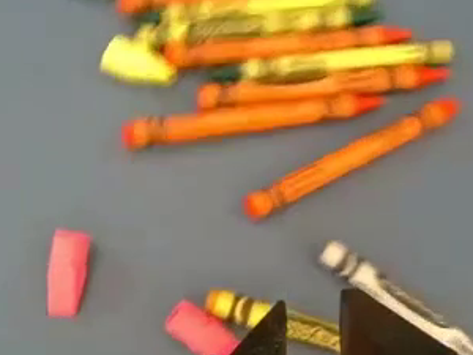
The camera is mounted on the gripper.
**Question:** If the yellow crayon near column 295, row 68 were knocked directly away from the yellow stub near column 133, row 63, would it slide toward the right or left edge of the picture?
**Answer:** Right

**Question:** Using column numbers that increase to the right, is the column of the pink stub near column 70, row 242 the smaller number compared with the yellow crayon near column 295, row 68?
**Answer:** Yes

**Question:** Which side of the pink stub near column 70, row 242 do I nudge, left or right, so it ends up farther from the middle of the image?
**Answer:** Right

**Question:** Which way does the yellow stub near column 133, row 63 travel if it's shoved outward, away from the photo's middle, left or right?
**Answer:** Left

